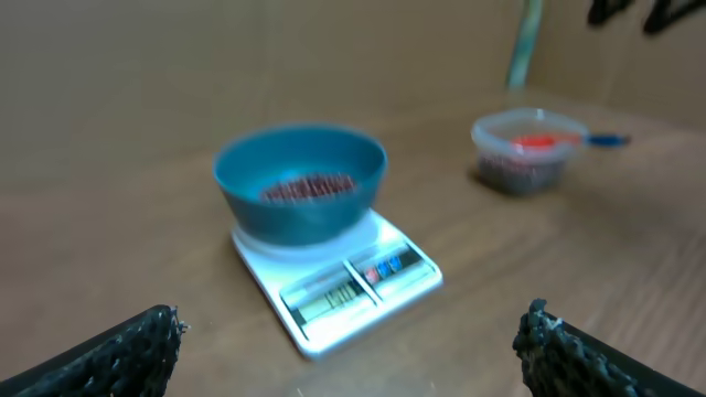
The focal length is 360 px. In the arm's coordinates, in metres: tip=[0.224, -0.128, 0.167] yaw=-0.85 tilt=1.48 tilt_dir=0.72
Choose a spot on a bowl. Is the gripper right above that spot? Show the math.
Bowl: at (300, 210)
Going straight down, the gripper lands: below the picture
Error right in the picture ~ -0.041 m
Error up in the picture ~ 0.177 m
Picture right, in the arm's axes = (cos(yaw), sin(yaw)) = (cos(-0.85), sin(-0.85)) = (0.660, -0.751)
Picture up, in the arm's axes = (-sin(yaw), cos(yaw)) = (0.751, 0.660)
Move = error right * picture right + error up * picture up = -0.041 * (0.660, -0.751) + 0.177 * (0.751, 0.660) = (0.106, 0.148) m
Target = tip + move = (0.224, -0.128) + (0.106, 0.148) = (0.330, 0.020) m
Distance to move = sqrt(0.106**2 + 0.148**2) = 0.182 m
Lined up (within 0.02 m)? 0.182 >= 0.02, so no
